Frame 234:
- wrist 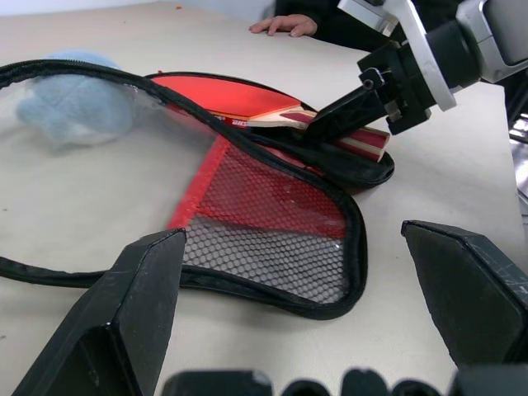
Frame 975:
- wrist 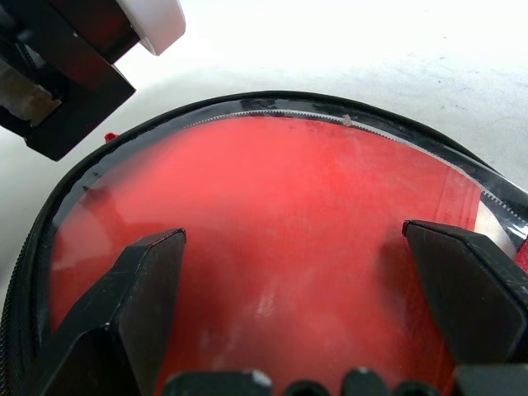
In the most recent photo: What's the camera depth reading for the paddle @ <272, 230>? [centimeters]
11.5 centimetres.
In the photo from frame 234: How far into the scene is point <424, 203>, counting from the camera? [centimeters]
25.4 centimetres.
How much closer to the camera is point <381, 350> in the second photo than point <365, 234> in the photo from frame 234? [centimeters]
12.0 centimetres.
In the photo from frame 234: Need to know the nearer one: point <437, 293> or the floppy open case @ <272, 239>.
Point <437, 293>.
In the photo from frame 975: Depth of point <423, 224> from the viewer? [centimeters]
9.8 centimetres.
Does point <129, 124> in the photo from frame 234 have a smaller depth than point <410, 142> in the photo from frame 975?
No.
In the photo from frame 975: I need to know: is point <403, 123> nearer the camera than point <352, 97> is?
Yes.
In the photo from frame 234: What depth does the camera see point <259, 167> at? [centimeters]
24.1 centimetres.
